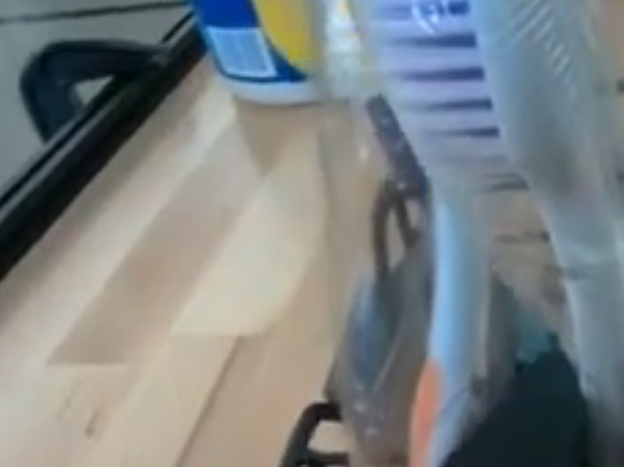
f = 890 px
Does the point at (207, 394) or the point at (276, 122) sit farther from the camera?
point at (276, 122)
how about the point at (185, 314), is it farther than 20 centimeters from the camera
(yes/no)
Yes.
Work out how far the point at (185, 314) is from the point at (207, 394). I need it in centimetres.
4.6
